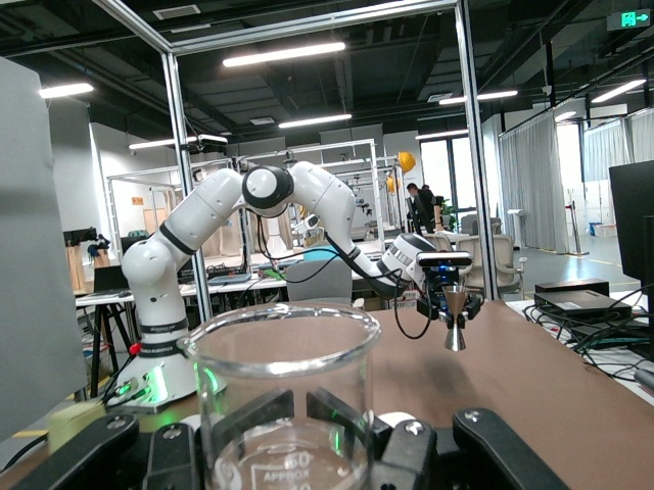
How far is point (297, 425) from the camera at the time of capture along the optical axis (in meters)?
0.101

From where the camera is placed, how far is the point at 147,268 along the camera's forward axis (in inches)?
34.39

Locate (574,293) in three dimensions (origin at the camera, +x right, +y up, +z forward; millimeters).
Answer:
(840, -161, 1342)

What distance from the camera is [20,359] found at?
144.2 cm

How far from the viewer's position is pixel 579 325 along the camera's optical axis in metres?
1.097

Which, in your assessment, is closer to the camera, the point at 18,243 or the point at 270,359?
the point at 270,359

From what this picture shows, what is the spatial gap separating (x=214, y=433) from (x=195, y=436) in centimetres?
1.2

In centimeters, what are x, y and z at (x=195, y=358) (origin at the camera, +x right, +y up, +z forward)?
(-3.5, -3.0, 10.4)

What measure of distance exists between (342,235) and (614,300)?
2.915 ft

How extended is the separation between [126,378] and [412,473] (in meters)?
1.027

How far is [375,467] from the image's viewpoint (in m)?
0.105

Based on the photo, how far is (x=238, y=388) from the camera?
0.098 m

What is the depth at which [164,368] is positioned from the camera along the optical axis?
3.060ft

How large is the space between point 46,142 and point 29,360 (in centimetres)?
90.5

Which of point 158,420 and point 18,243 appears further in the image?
point 18,243

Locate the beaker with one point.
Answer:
(282, 393)

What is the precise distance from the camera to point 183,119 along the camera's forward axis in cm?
162.1

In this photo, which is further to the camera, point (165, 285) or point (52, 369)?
point (52, 369)
